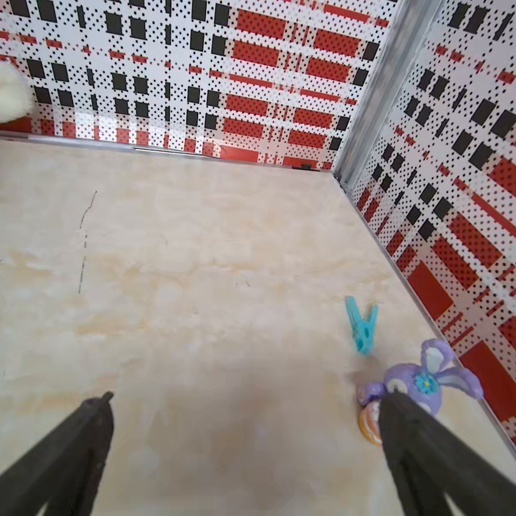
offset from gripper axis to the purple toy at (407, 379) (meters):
0.108 right, then 0.072 down
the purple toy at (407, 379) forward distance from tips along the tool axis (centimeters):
8.1
